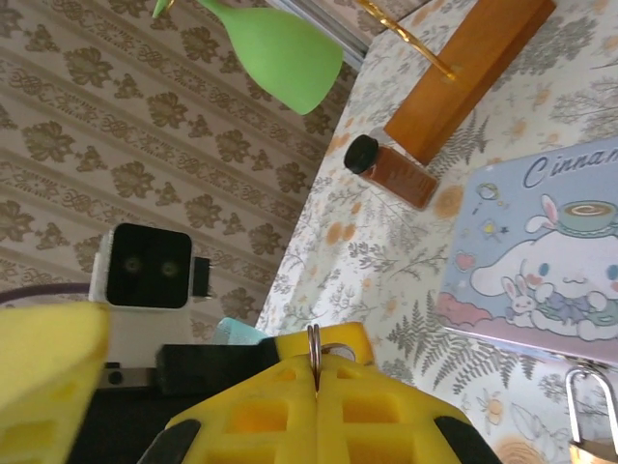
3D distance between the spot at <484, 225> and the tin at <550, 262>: 5.7 centimetres.
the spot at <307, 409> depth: 6.7 centimetres.
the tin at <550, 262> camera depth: 21.9 centimetres.
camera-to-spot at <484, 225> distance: 26.9 centimetres.
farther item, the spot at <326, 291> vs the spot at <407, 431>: The spot at <326, 291>.
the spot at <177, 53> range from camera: 68.2 centimetres.
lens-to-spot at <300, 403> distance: 6.9 centimetres.
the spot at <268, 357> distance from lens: 19.3 centimetres.
